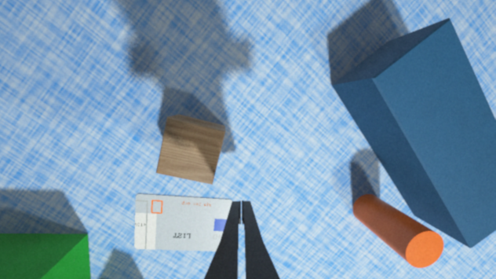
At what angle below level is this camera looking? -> Around 78°
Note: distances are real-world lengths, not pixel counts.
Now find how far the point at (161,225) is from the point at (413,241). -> Around 200 millimetres
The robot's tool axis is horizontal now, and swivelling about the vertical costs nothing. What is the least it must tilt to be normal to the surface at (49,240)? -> Around 0°
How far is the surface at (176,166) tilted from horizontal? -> Around 0°
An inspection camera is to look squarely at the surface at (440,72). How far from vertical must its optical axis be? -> Around 0°
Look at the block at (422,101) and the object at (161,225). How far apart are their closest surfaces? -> Around 134 millimetres
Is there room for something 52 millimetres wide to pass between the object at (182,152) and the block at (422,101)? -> Yes
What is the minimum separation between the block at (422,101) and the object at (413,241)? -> Around 21 millimetres
